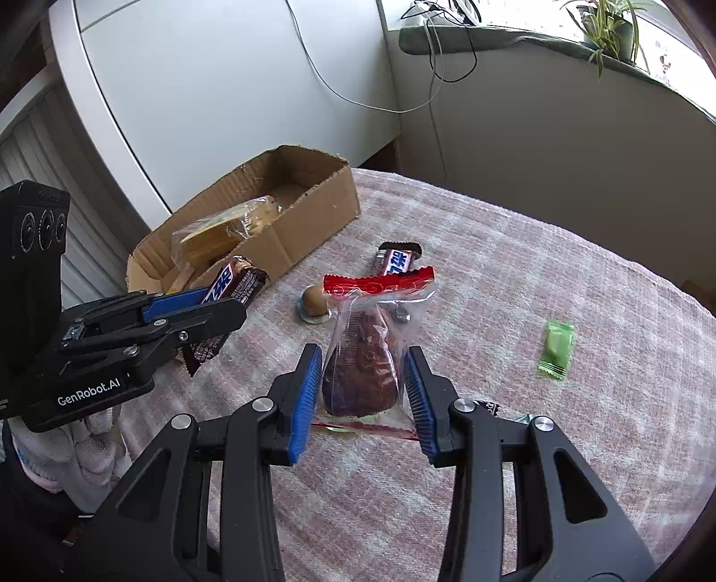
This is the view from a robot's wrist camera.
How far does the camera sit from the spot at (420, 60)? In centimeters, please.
48.9 cm
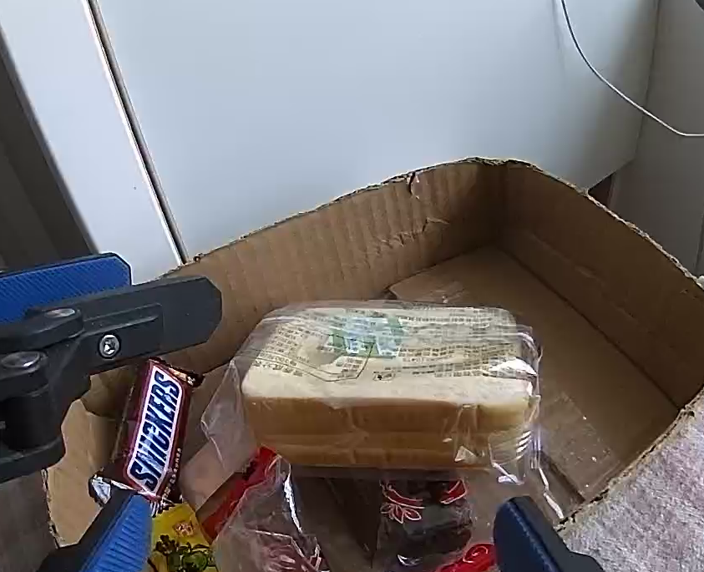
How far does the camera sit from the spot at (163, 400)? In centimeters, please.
20.6 cm
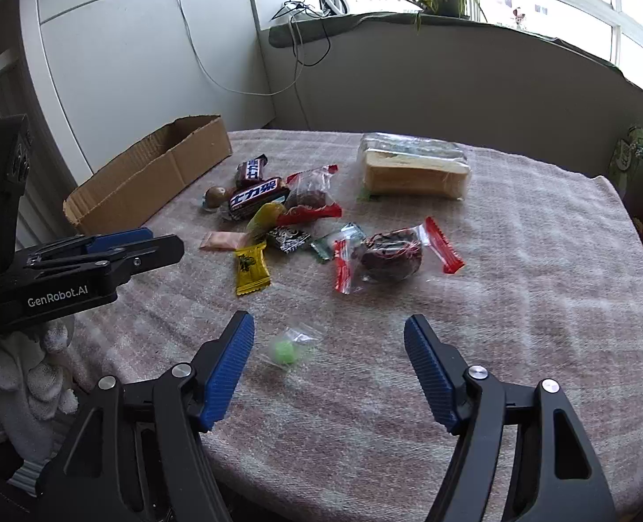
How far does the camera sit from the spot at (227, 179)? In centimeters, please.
32.8 cm
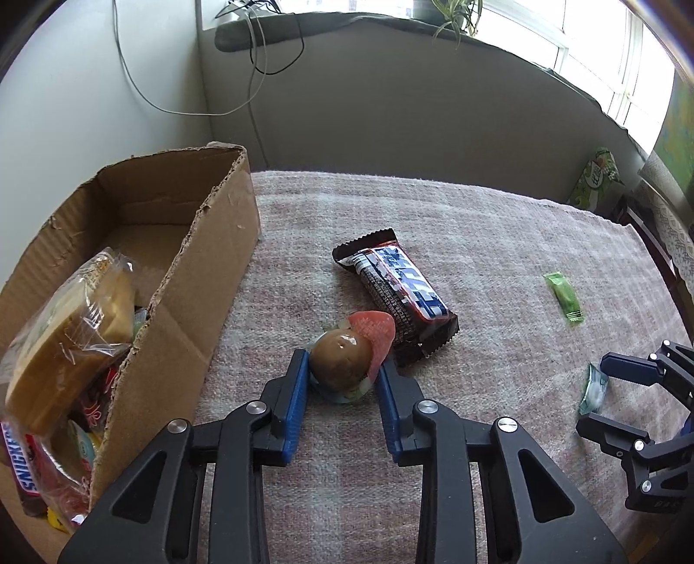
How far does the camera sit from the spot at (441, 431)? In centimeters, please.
6.6 cm
